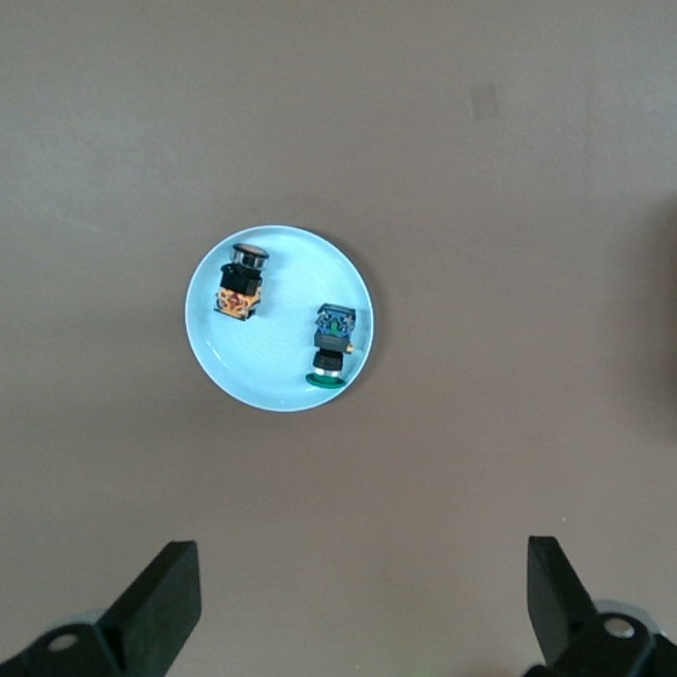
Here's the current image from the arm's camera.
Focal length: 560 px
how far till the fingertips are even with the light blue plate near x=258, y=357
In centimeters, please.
40.0 cm from the fingertips.
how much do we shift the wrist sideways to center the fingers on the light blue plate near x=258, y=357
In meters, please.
Should be 0.135 m left.
